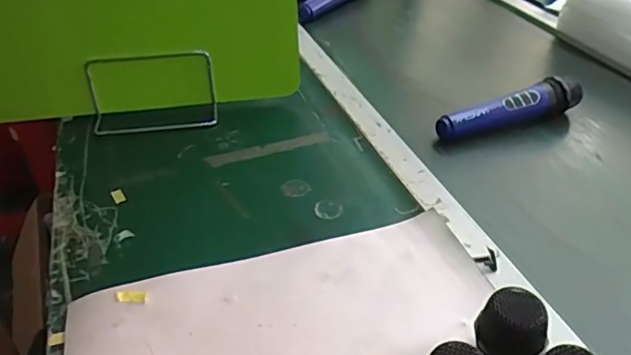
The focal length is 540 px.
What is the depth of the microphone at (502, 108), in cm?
65.6
